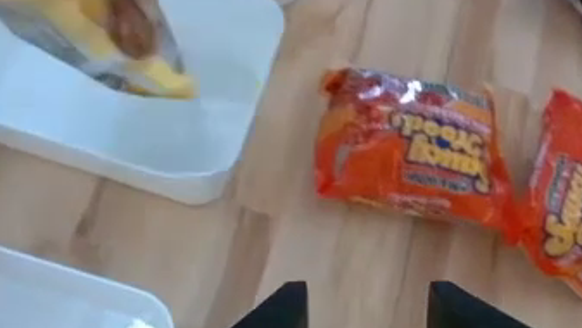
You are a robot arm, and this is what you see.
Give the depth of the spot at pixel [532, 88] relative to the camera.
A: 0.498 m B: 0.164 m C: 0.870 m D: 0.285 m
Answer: A
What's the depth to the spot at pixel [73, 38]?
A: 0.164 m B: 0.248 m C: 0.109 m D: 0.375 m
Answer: B
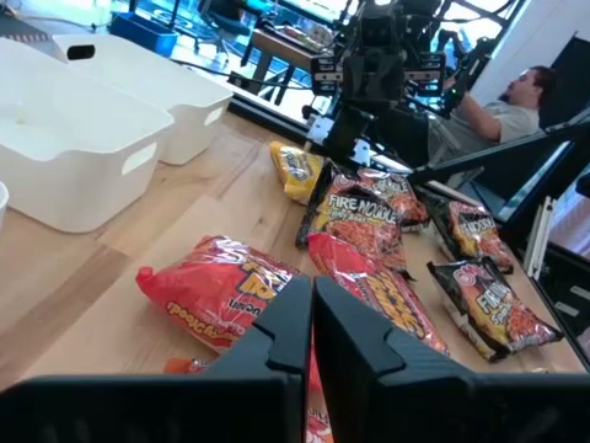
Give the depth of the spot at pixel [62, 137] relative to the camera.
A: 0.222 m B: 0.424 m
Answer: B
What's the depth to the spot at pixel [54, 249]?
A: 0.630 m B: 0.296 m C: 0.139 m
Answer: B
